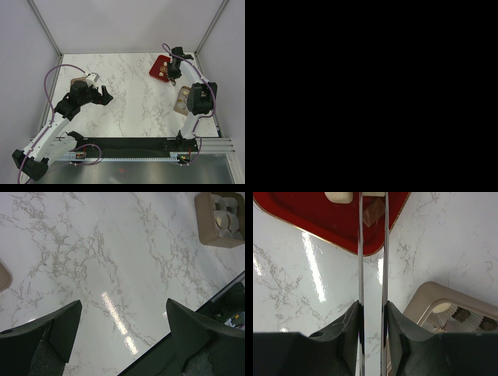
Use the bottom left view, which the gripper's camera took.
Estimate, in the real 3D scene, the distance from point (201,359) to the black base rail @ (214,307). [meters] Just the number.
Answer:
0.472
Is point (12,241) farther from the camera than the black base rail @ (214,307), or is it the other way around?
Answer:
black base rail @ (214,307)
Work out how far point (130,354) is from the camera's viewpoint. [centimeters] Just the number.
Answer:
36.3
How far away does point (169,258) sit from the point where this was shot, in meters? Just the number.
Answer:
0.447
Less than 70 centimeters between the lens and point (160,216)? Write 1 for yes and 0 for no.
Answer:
1
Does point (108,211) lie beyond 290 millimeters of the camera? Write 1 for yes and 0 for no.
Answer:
1
